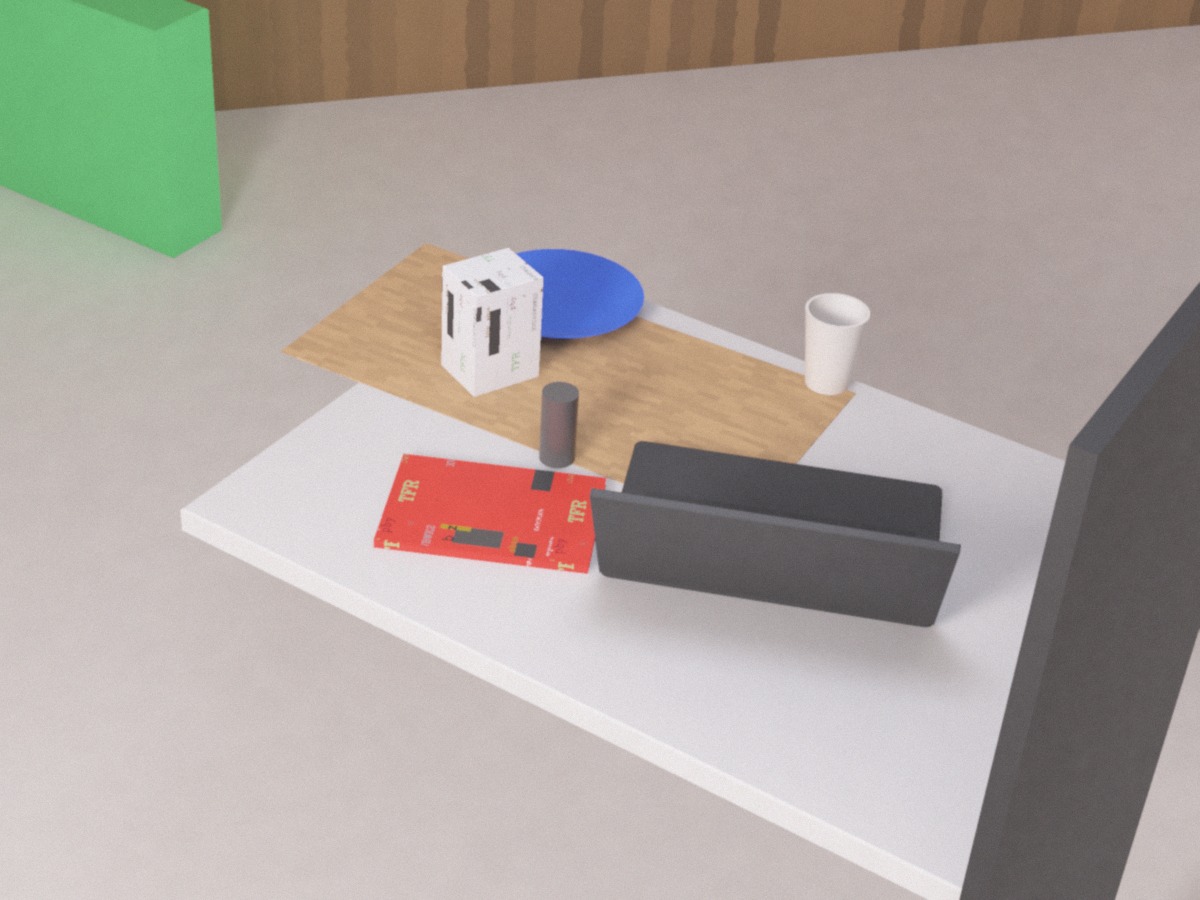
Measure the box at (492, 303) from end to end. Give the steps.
True size ≈ 14.3 cm
Opposite edges: (492, 252), (492, 390)
Size in the image = 390 − 252 = 138 px
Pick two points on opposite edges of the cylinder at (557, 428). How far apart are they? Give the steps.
True size ≈ 8.7 cm
Opposite edges: (556, 467), (560, 382)
Size in the image = √((560 − 556)² + (467 − 382)²) = 85 px
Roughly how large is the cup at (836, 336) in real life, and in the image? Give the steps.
True size ≈ 10.6 cm
Opposite edges: (834, 394), (838, 294)
Size in the image = √((838 − 834)² + (394 − 294)²) = 100 px
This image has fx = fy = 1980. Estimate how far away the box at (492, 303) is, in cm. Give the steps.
Depth = focal length × true size / size in the image = 1980 × 14.3 / 138 = 205.2 cm
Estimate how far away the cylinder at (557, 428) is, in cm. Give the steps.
Depth = focal length × true size / size in the image = 1980 × 8.7 / 85 = 202.7 cm
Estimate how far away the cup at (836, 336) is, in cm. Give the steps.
Depth = focal length × true size / size in the image = 1980 × 10.6 / 100 = 209.9 cm
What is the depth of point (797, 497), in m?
1.940
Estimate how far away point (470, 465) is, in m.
1.957
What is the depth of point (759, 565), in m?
1.743
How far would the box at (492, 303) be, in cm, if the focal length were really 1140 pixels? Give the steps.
Depth = focal length × true size / size in the image = 1140 × 14.3 / 138 = 118.1 cm
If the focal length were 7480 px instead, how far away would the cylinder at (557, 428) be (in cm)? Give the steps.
Depth = focal length × true size / size in the image = 7480 × 8.7 / 85 = 765.6 cm
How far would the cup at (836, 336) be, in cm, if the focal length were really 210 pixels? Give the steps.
Depth = focal length × true size / size in the image = 210 × 10.6 / 100 = 22.3 cm
